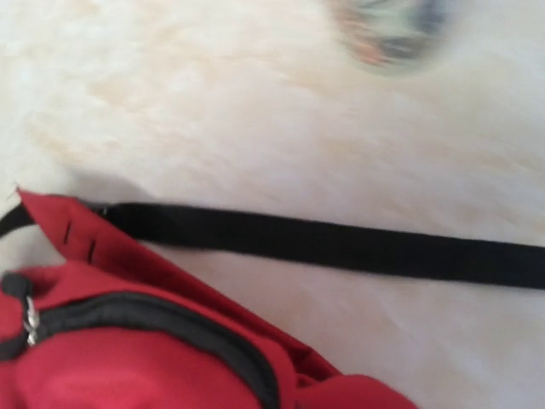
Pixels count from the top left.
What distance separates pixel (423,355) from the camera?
approximately 22.3 centimetres
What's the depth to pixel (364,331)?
approximately 23.2 centimetres
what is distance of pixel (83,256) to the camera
approximately 26.3 centimetres
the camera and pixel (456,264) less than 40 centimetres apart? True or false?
true
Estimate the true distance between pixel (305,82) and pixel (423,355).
approximately 17.5 centimetres
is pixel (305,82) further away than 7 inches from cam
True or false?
true
